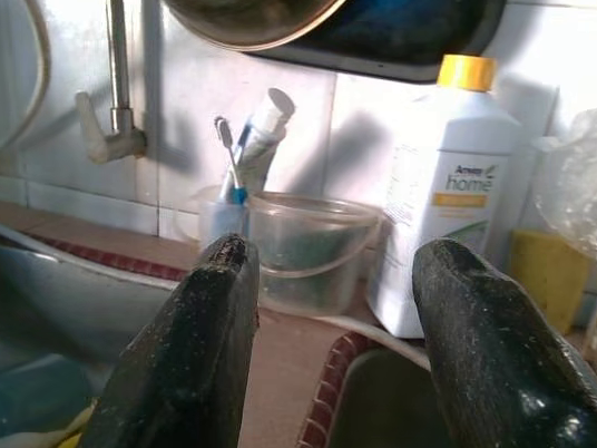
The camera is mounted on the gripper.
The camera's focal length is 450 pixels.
Q: Please tell me the depth of point x=255, y=178 as seen from the camera. [cm]
A: 42.5
Q: Tell me how far into the scene point x=134, y=22 sits, measured from the camera. [cm]
A: 47.2
Q: Estimate the distance between the camera and point x=303, y=51. [cm]
A: 41.1
Q: Please tell me the depth of point x=255, y=188 as seen from the camera. [cm]
A: 43.3
Q: If I'm looking through this camera, how far away is point x=275, y=163 in cm?
A: 47.4
Q: What's the z-distance of point x=159, y=181 from the camera in cm?
A: 52.1
Q: What is the distance between the camera and point x=284, y=253 in cm?
A: 36.7
